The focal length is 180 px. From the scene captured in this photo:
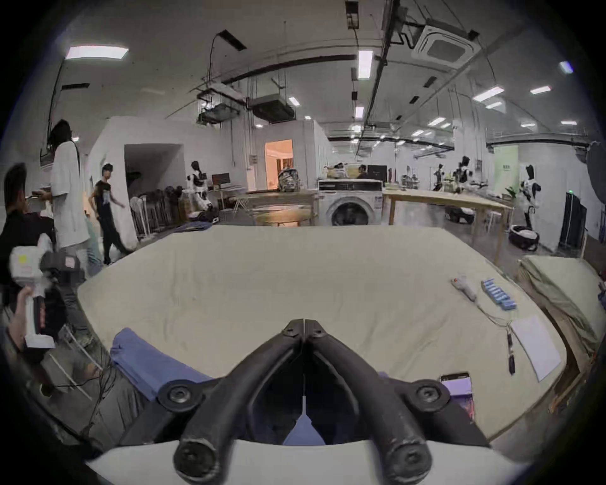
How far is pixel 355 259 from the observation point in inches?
27.94

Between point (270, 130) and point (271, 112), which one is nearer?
point (271, 112)

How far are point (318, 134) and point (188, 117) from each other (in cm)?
513.1

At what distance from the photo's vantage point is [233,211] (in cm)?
537.5

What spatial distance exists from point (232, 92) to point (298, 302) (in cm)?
540.0

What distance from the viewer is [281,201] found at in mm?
1861

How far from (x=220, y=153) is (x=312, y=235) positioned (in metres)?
6.375

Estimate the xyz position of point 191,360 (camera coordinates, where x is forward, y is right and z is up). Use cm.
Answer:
(29.1, -24.7, -26.0)

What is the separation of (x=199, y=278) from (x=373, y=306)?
2.040 ft

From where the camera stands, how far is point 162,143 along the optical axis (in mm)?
3427

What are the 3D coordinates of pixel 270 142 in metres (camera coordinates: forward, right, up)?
(6.299, -1.280, 3.941)

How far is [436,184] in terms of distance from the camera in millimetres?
5148

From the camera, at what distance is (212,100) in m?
4.079

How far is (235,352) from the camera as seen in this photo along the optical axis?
1.078 feet

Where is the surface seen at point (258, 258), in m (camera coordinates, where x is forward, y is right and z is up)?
(0.776, -0.194, -0.068)

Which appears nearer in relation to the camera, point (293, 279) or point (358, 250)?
point (293, 279)

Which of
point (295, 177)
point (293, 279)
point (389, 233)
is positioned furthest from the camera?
point (295, 177)

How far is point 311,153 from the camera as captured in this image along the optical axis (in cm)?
612.7

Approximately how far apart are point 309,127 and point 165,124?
4900 millimetres

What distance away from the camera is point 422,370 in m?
0.238

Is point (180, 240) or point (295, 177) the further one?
point (295, 177)

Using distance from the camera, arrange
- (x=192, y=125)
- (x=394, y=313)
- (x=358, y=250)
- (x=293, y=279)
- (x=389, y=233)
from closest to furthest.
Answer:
(x=394, y=313), (x=293, y=279), (x=358, y=250), (x=389, y=233), (x=192, y=125)

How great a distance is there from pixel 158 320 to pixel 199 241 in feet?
2.335
